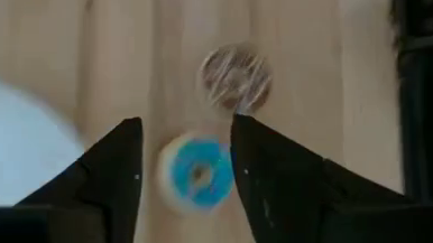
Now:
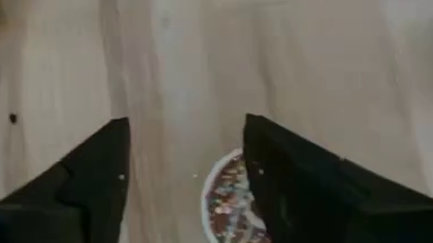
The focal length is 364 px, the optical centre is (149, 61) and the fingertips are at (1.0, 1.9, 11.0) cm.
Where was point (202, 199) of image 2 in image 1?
[199, 72]
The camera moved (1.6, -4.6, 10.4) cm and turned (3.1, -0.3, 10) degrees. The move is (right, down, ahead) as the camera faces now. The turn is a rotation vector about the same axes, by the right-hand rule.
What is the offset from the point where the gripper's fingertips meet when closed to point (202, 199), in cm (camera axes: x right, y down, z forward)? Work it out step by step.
Same point in image 1: (199, 72)
Lens distortion: small
With the camera's turn undone = (199, 72) rotated by (-3.1, 0.3, -10) degrees = (204, 83)
Disparity in y = 83 - 199 = -116 px
Pixels from centre = 83 - 61 = 22 px
Depth = (focal length × move down - pixels from centre × move ahead) / disparity = (364 × (-4.6) - 22 × 10.4) / (-116) = (-1674.4 - 228.8) / (-116) = -1903.2 / (-116) = 16.4 cm
Right of the camera = (x - centre x) × depth / focal length = (202 - 149) × 16.4 / 364 = 2.4 cm
Down from the camera = (y - centre y) × depth / focal length = (199 - 61) × 16.4 / 364 = 6.2 cm
Offset = (right, down, depth) - fingertips = (2.4, 6.2, 16.4) - (1.0, 1.9, 11.0) = (1.4, 4.3, 5.4) cm
Is that point where the fingertips would close? no
